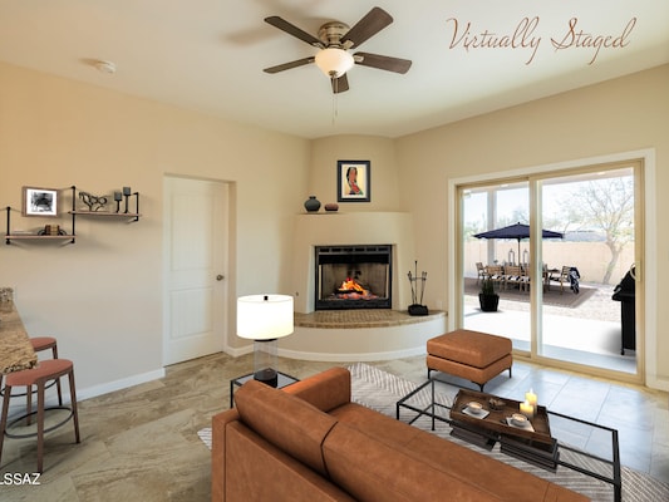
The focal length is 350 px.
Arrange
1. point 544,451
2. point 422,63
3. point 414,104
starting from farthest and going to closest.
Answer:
point 414,104, point 422,63, point 544,451

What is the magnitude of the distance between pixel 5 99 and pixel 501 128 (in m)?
4.80

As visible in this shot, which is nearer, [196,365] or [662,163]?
[662,163]

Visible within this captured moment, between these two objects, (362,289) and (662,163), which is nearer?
(662,163)

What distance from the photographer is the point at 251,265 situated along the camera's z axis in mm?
4522

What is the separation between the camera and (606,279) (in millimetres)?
3616

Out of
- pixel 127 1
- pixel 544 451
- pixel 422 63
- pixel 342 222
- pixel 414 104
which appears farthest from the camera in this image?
pixel 342 222

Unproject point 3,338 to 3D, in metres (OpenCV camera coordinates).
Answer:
(-1.70, 0.45, 1.81)

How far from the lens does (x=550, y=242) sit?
3.90 m

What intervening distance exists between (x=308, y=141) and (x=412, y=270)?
7.90ft

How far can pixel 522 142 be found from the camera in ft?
12.8

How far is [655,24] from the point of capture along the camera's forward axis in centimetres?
244

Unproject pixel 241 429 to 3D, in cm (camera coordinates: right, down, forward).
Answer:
(-39, 76, 149)

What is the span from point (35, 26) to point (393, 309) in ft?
14.5

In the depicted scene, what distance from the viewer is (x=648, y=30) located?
8.26 ft

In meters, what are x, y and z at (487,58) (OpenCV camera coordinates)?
(1.26, -1.59, 2.87)

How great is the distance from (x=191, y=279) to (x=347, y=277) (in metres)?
2.08

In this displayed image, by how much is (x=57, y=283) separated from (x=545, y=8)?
14.2 ft

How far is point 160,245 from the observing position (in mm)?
3744

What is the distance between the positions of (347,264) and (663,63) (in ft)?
12.5

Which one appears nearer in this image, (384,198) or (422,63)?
(422,63)

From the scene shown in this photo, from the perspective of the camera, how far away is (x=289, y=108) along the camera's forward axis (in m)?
3.93

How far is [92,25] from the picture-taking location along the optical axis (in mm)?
2453
